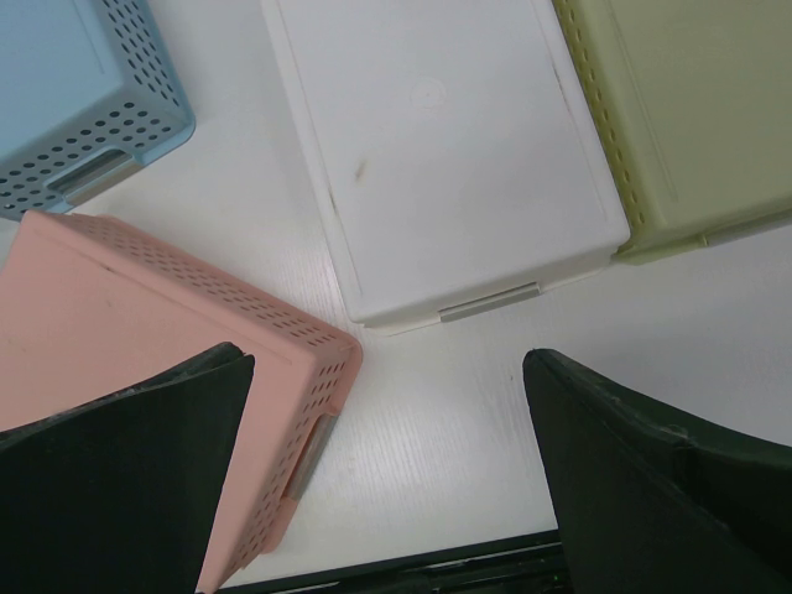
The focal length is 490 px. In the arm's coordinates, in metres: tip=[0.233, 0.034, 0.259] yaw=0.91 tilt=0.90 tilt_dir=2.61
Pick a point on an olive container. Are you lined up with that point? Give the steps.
Olive container: at (681, 111)
Spot straight below the gripper: (440, 322)
Gap right in the picture ≈ 0.157 m
Gap up in the picture ≈ 0.137 m
Picture right, in the arm's axes = (cos(yaw), sin(yaw)) = (cos(0.91), sin(0.91)) = (0.614, 0.790)
Picture up, in the arm's axes = (-sin(yaw), cos(yaw)) = (-0.790, 0.614)
Move = gap right × picture right + gap up × picture up = 0.157 × (0.614, 0.790) + 0.137 × (-0.790, 0.614) = (-0.012, 0.208) m
Goal = tip + move = (0.233, 0.034) + (-0.012, 0.208) = (0.221, 0.242) m
Length of the move = √((-0.012)² + 0.208²) = 0.208 m
Lined up (within 0.02 m)? 0.208 ≥ 0.02, so no
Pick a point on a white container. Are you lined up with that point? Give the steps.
White container: at (446, 149)
Spot straight below the gripper: (440, 322)
Gap right in the picture ≈ 0.009 m
Gap up in the picture ≈ 0.119 m
Picture right, in the arm's axes = (cos(yaw), sin(yaw)) = (cos(0.91), sin(0.91)) = (0.614, 0.790)
Picture up, in the arm's axes = (-sin(yaw), cos(yaw)) = (-0.790, 0.614)
Move = gap right × picture right + gap up × picture up = 0.009 × (0.614, 0.790) + 0.119 × (-0.790, 0.614) = (-0.088, 0.080) m
Goal = tip + move = (0.233, 0.034) + (-0.088, 0.080) = (0.145, 0.114) m
Length of the move = √((-0.088)² + 0.080²) = 0.119 m
Lined up (within 0.02 m)? 0.119 ≥ 0.02, so no
